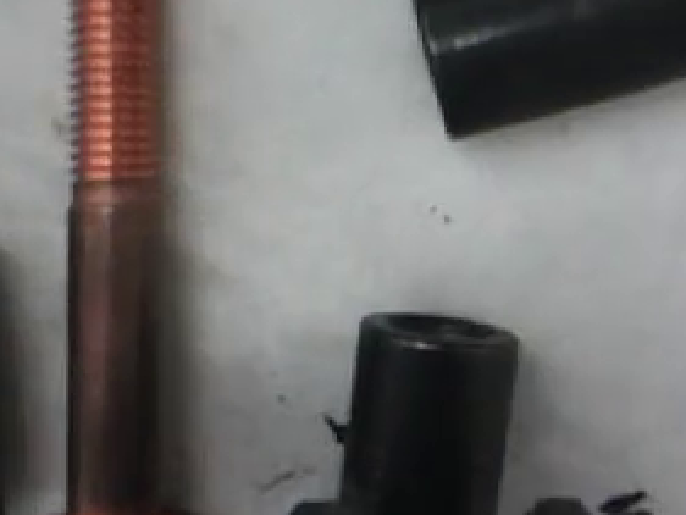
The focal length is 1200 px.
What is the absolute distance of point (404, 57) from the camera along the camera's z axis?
13.9cm

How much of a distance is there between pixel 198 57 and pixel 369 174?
0.078ft

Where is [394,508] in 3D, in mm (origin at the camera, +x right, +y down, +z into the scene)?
(5, 26, 125)

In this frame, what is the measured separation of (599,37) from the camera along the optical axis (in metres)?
0.124

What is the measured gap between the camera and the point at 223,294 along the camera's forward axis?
5.62 inches

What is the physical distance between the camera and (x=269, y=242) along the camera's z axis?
142mm

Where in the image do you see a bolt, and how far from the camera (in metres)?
(106, 252), 0.133 metres

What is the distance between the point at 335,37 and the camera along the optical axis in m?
0.139

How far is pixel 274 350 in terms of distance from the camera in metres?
0.143

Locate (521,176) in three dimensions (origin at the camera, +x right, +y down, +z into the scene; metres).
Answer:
(0.021, -0.010, 0.140)

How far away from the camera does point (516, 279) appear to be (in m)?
0.141

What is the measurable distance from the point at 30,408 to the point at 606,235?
0.071 meters

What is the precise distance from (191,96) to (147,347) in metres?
0.029

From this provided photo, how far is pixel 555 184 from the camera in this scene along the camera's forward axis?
0.140 metres

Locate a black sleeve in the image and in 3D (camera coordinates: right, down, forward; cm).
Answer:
(430, 457), at (0.9, 2.1, 12.4)

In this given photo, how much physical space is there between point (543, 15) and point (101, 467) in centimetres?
6.8
